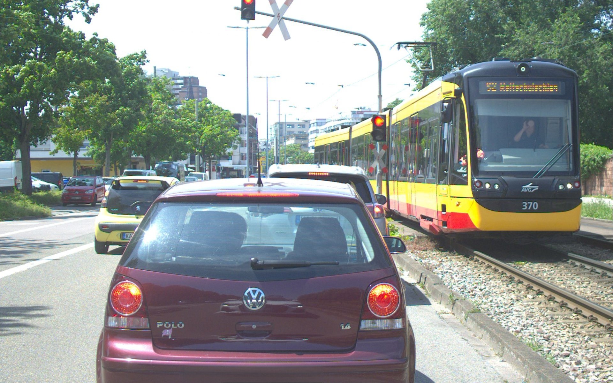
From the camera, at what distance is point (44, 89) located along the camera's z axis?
1938 inches

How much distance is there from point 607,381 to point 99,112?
188 ft

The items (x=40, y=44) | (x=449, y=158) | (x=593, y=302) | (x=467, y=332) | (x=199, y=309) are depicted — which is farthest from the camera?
(x=40, y=44)

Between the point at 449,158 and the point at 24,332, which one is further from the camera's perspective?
the point at 449,158

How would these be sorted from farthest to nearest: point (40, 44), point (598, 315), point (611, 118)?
point (611, 118) > point (40, 44) > point (598, 315)

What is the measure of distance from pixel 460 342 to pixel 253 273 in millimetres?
5460

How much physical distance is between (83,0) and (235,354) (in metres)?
48.9

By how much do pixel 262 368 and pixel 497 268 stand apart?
12859 millimetres

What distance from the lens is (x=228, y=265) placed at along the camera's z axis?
18.2 feet

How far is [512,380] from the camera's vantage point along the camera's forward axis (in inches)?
333

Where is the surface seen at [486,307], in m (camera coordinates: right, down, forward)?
(1.98, 1.29, 11.90)

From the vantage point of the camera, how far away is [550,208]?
19370 millimetres

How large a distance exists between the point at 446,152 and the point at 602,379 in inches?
533

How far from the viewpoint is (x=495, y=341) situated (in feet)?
32.6

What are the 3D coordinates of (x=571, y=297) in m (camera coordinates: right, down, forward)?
(3.15, 1.29, 12.91)

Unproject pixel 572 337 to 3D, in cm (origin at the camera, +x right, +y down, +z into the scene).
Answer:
(254, 141, 1037)

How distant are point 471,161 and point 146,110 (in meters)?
55.0

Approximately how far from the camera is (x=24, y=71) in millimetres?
47022

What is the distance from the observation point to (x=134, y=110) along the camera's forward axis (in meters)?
70.4

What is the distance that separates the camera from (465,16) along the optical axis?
234 feet

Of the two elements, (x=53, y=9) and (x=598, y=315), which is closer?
(x=598, y=315)

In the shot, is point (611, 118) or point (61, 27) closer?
point (61, 27)

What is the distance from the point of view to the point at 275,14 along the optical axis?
29899 mm
